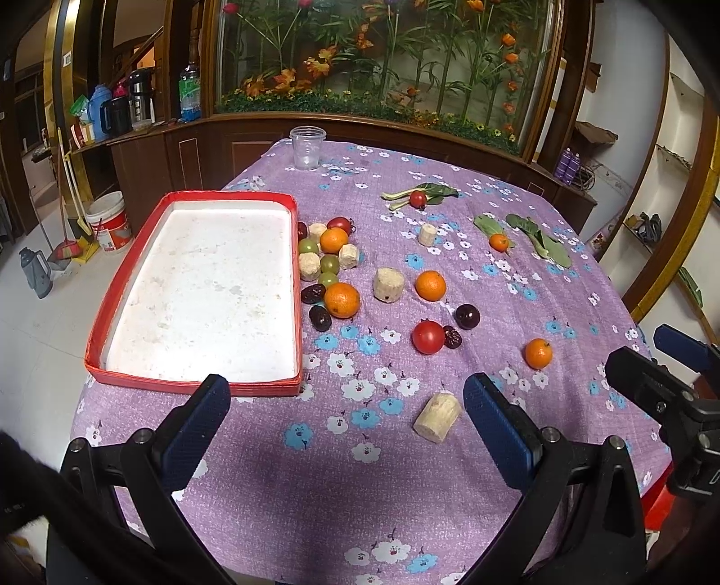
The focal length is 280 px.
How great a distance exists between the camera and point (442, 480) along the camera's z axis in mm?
174

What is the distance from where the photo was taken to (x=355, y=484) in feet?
0.56

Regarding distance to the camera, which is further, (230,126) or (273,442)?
(230,126)

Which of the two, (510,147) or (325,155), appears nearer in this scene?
(325,155)

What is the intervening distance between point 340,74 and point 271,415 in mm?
1450

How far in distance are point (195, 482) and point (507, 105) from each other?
1.85m

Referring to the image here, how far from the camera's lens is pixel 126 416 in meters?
0.16

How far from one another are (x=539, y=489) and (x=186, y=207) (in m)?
0.47

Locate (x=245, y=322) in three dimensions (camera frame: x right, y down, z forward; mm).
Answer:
(-98, 27, 257)

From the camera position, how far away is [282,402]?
21.3 centimetres

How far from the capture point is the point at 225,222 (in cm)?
36.0

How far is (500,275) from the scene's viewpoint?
1.196 ft

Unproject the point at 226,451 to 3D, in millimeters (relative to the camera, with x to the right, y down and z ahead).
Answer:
(-90, 118, 171)

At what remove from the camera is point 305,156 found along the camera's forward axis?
0.53 meters

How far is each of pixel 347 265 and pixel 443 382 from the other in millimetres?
174

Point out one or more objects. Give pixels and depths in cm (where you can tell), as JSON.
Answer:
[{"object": "clear plastic cup", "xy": [307, 146]}, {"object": "small orange", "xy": [498, 242], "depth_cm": 40.7}, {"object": "pale chunk", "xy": [437, 417], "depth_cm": 19.3}, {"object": "lone orange", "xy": [538, 353], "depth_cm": 25.0}, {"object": "red-rimmed white tray", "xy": [135, 252], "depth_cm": 26.3}, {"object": "red tomato", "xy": [428, 337], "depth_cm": 25.2}]

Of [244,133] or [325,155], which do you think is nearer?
[325,155]

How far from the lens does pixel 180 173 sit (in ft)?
3.95
